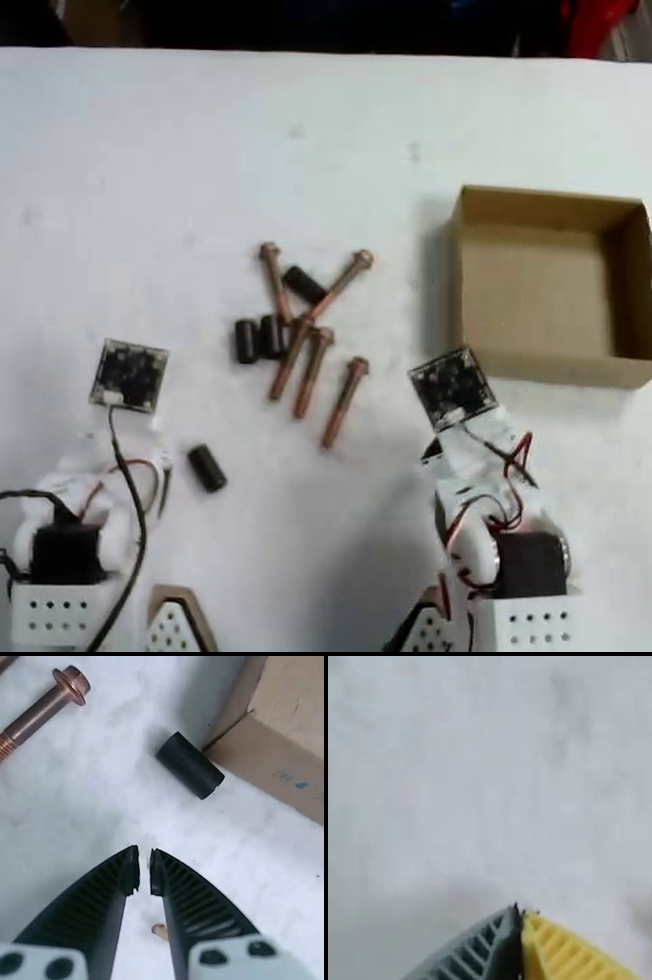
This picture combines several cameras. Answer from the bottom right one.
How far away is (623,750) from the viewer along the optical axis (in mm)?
145

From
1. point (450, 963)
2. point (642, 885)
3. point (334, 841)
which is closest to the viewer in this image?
point (450, 963)

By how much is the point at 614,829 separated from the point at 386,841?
0.067 meters

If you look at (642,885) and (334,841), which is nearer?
(642,885)

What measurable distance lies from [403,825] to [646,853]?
0.233ft

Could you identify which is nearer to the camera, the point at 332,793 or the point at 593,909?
the point at 593,909

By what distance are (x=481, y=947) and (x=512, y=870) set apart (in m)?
0.037

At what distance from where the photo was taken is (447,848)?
15.2 cm

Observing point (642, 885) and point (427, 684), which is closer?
point (642, 885)

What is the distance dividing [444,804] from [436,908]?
0.100 feet

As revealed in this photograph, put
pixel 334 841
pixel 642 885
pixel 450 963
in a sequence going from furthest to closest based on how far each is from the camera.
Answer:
pixel 334 841 → pixel 642 885 → pixel 450 963

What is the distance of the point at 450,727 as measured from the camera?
15.8cm

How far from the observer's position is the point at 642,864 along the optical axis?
138mm

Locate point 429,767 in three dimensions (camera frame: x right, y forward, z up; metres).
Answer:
(-0.018, 0.157, 0.015)

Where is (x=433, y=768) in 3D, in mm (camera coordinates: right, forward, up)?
(-16, 157, 15)

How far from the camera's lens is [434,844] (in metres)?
0.153

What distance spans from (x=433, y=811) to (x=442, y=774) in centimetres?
1.2

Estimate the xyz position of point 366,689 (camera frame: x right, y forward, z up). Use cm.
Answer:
(-3.7, 16.7, 3.9)

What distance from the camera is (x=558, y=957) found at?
109mm

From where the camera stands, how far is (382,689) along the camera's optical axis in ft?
0.543

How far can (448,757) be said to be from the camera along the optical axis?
0.157 m

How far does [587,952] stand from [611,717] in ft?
0.234

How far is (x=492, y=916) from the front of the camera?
124mm
